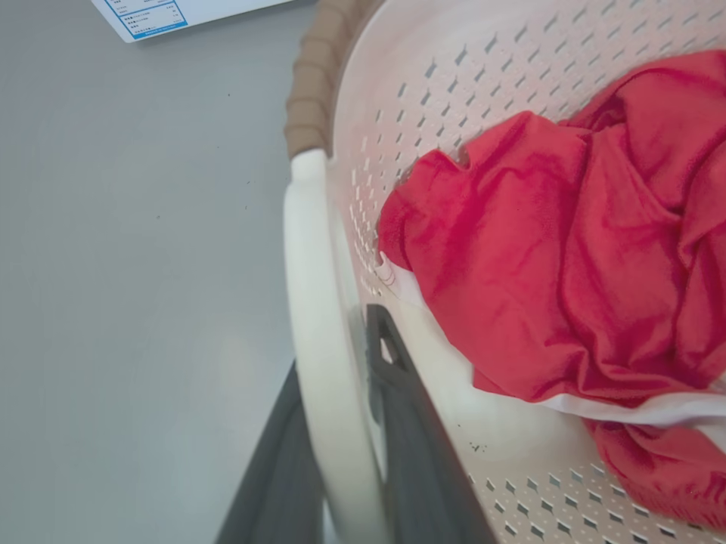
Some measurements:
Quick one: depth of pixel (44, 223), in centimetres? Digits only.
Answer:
24.0
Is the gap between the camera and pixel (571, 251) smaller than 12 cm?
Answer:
Nope
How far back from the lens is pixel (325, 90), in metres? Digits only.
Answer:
0.087
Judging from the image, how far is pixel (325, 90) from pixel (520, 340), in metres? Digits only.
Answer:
0.161
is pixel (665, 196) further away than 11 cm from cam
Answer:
Yep
